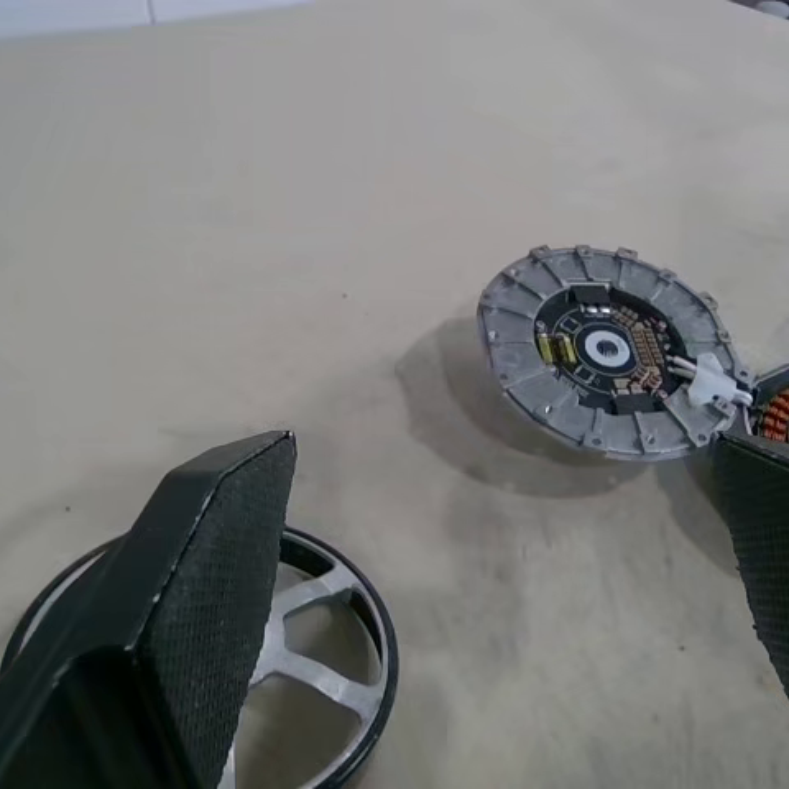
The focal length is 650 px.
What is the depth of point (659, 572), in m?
0.18
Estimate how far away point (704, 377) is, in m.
0.20
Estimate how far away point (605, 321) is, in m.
0.21
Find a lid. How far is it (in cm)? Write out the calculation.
Position in the image: (605, 349)
Opposite edges: (495, 279), (727, 426)
Apparent size = sqrt((727 - 495)^2 + (426 - 279)^2) = 275 px
Real size ≈ 8.2 cm
Distance = focal length * real size / apparent size = 650 * 8.2 / 275 = 19.4 cm
